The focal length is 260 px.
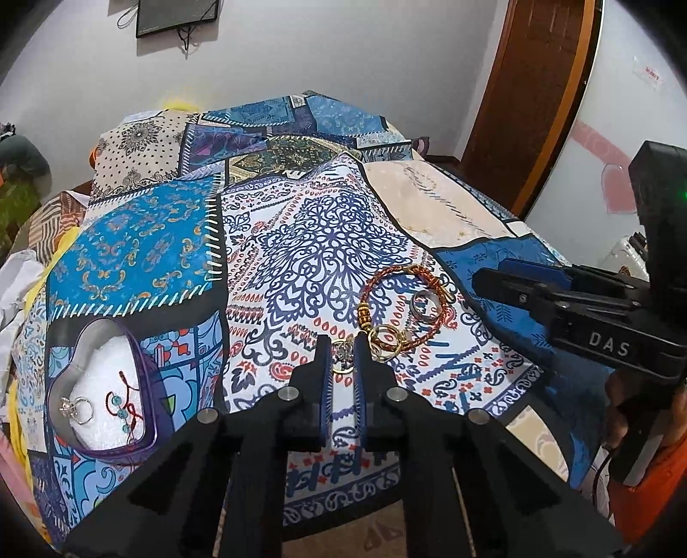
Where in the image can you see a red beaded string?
[126,406]

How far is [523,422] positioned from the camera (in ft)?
0.313

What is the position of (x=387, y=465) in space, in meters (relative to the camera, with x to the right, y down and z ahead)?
(0.018, 0.082, 0.092)

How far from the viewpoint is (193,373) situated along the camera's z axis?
147 mm

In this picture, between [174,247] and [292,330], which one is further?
[174,247]

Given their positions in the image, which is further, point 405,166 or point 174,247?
point 405,166

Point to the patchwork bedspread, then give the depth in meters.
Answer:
(300,240), 0.184 meters

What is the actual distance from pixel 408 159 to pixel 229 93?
109.2 cm

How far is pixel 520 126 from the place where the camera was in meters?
1.244

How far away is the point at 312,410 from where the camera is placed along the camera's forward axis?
0.075 m

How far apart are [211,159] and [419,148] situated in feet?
4.411

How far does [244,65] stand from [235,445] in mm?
1474

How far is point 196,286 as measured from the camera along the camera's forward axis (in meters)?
0.199

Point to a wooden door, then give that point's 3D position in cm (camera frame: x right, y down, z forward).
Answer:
(528, 94), at (119.9, -119.2, 108.6)

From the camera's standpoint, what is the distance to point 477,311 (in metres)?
0.167

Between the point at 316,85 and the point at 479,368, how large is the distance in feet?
5.069

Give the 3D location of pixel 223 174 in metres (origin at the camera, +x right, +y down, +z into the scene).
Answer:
(-0.185, -0.157, 0.352)

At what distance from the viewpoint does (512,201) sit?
4.858ft

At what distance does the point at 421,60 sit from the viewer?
1219mm

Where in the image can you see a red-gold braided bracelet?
[378, 287]

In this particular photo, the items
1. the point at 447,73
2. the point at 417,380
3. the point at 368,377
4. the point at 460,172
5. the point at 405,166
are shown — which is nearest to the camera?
the point at 368,377

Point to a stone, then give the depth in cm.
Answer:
(342, 352), 13.9 cm

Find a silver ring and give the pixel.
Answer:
(77, 406)
